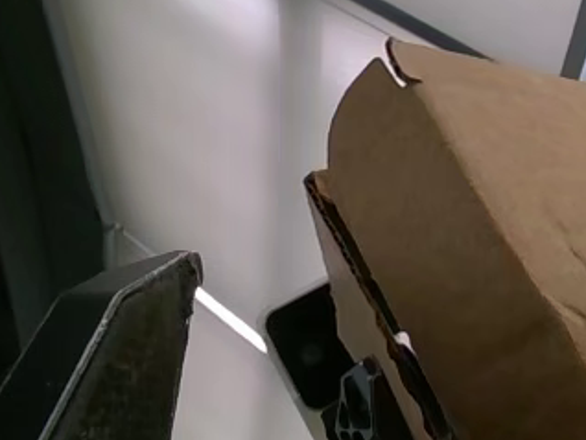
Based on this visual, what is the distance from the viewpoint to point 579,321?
3.57 inches

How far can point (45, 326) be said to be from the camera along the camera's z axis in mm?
80

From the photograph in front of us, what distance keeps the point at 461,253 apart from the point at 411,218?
11 mm

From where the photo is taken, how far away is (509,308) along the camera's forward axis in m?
0.094

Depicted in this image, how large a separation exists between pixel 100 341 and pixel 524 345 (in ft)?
0.171

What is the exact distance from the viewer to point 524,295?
3.62 inches

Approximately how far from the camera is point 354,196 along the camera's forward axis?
0.118 meters

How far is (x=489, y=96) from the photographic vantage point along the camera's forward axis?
0.391ft

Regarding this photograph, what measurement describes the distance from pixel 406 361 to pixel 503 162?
0.037 metres

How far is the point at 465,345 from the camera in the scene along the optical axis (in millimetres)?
99

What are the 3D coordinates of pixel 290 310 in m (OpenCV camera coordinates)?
(0.000, 0.033, 0.262)

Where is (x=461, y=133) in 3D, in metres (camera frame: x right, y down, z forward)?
(0.025, -0.013, 0.105)

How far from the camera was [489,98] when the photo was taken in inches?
4.67

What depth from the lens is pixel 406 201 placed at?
108 mm

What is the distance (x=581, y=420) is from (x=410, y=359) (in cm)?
3.6

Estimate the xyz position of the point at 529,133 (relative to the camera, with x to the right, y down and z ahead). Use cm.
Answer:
(4.0, -1.5, 11.9)
